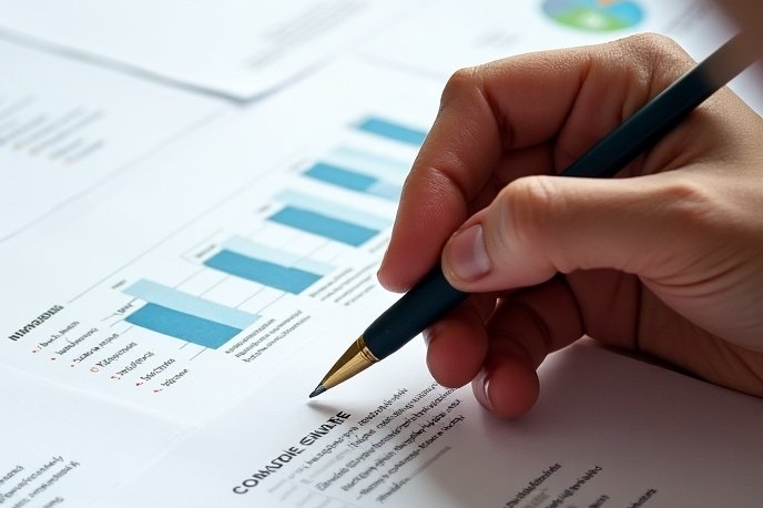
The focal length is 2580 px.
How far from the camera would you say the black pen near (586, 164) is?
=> Its depth is about 0.657m.
